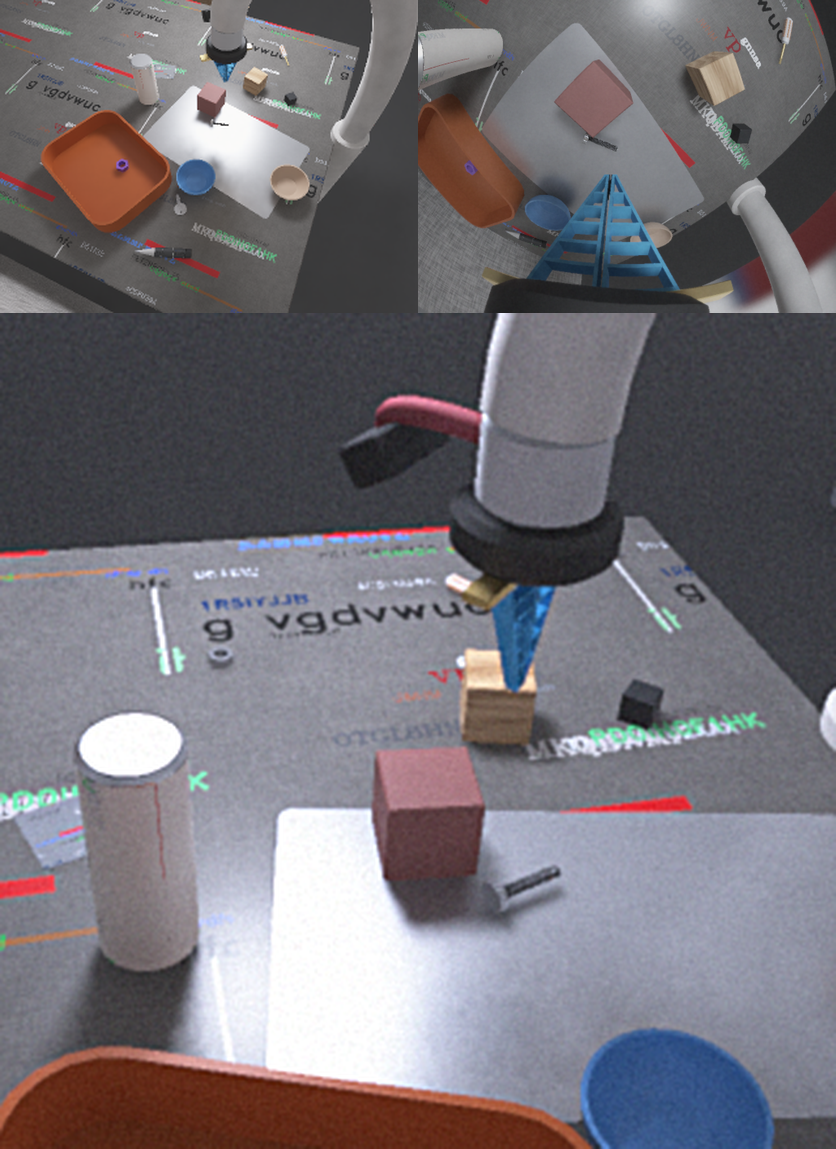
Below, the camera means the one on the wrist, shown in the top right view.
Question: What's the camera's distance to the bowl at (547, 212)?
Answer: 32.2 centimeters

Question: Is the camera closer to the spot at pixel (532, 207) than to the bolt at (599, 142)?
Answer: no

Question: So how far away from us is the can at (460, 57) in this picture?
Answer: 10.0 centimeters

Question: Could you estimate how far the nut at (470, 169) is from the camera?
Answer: 25.2 centimeters

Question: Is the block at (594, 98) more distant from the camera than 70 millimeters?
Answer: yes

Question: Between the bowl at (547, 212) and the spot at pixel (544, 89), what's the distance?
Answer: 23.3 centimeters

